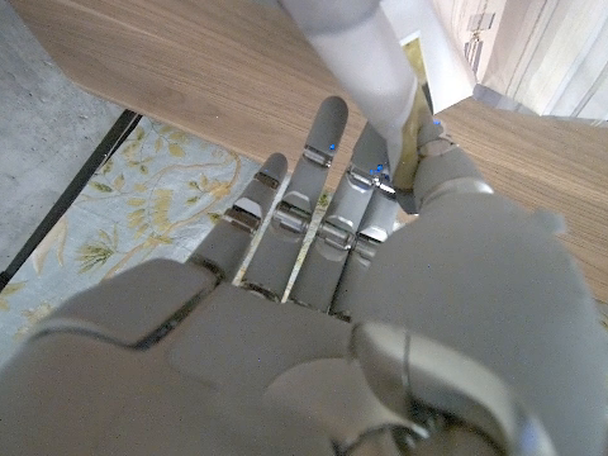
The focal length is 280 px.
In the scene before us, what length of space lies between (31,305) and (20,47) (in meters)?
0.388

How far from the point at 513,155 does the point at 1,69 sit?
2.478 ft

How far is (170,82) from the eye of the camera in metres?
0.461

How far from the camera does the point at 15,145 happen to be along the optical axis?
55.0 centimetres

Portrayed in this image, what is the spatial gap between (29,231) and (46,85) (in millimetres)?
265

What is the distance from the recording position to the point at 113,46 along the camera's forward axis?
0.453 m

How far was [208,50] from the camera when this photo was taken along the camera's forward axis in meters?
0.377

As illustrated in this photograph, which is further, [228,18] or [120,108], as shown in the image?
[120,108]

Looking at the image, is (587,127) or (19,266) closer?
(587,127)

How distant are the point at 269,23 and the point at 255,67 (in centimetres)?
6.0

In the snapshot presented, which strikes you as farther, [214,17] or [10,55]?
[10,55]

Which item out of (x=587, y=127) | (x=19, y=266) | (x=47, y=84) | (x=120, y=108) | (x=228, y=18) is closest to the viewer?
(x=587, y=127)

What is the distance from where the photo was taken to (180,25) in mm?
367

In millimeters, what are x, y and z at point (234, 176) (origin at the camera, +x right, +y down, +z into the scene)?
(-126, -87, 539)

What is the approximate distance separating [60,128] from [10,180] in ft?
0.401

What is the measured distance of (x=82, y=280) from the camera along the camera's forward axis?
0.477 meters

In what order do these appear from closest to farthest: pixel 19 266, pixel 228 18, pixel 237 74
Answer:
1. pixel 228 18
2. pixel 237 74
3. pixel 19 266

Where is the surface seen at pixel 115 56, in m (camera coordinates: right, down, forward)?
(-0.286, -0.243, 0.468)

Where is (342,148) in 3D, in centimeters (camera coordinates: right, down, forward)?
(5.7, -10.5, 40.4)

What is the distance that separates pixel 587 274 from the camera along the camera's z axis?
37.2 centimetres

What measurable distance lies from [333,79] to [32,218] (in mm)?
662

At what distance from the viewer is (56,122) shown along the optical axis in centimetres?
59.6

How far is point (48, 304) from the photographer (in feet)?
1.522
